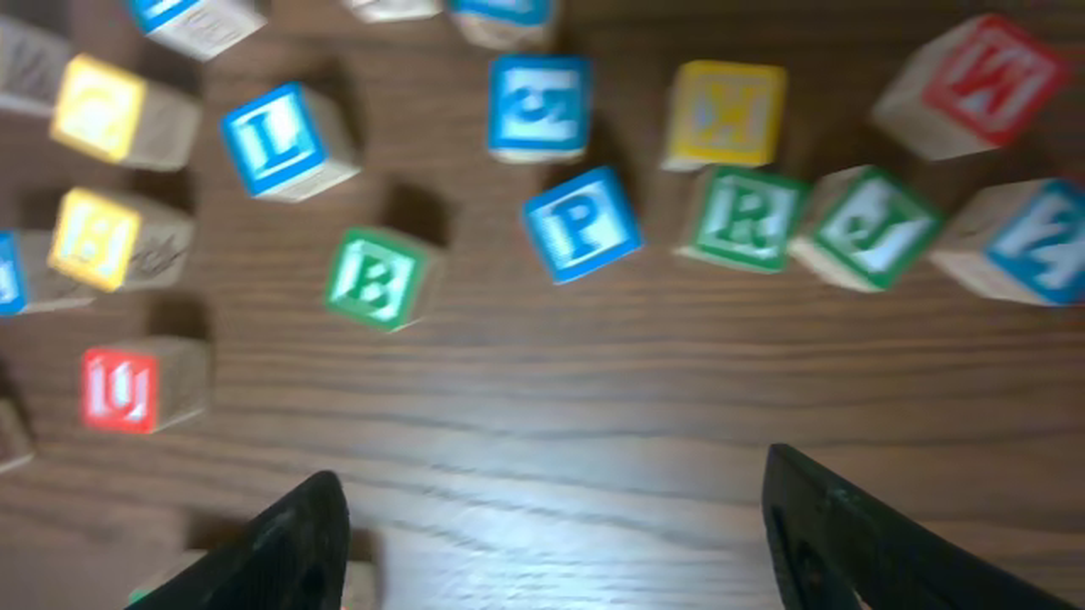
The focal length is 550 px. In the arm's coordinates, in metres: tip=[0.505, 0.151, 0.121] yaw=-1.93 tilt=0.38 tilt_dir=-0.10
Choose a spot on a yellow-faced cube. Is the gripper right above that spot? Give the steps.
Yellow-faced cube: at (95, 234)
Where the gripper would land: (571, 371)
Offset right in the picture: about -0.176 m
Offset up in the picture: about 0.054 m
Picture right, in the arm's axes = (cos(yaw), sin(yaw)) = (cos(-1.93), sin(-1.93)) = (-0.352, -0.936)
Picture up, in the arm's axes = (-sin(yaw), cos(yaw)) = (0.936, -0.352)
Move = offset right * picture right + offset up * picture up = -0.176 * (-0.352, -0.936) + 0.054 * (0.936, -0.352) = (0.112, 0.146) m
Target = tip + move = (0.505, 0.151) + (0.112, 0.146) = (0.617, 0.297) m
Length of the move = sqrt(0.112^2 + 0.146^2) = 0.184 m
Lined up (within 0.02 m)? 0.184 >= 0.02, so no
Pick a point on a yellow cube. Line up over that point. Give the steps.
Yellow cube: at (729, 94)
Where the gripper would land: (571, 371)
Offset right in the picture: about 0.051 m
Offset up in the picture: about 0.096 m
Picture right, in the arm's axes = (cos(yaw), sin(yaw)) = (cos(-1.93), sin(-1.93)) = (-0.352, -0.936)
Picture up, in the arm's axes = (-sin(yaw), cos(yaw)) = (0.936, -0.352)
Move = offset right * picture right + offset up * picture up = 0.051 * (-0.352, -0.936) + 0.096 * (0.936, -0.352) = (0.072, -0.082) m
Target = tip + move = (0.505, 0.151) + (0.072, -0.082) = (0.577, 0.069) m
Length of the move = sqrt(0.072^2 + (-0.082)^2) = 0.109 m
Already lined up (within 0.02 m)? 0.109 >= 0.02, so no
